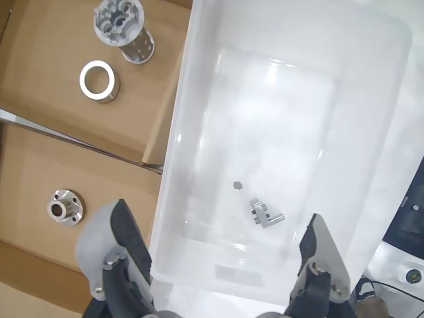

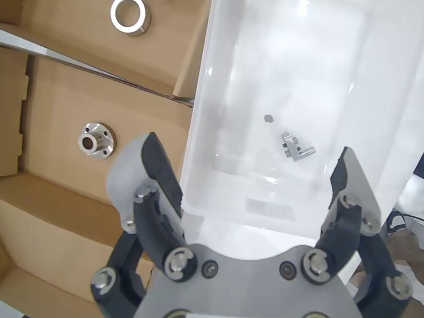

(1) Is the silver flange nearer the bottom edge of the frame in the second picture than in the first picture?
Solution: no
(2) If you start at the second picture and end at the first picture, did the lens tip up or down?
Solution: up
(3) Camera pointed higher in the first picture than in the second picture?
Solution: yes
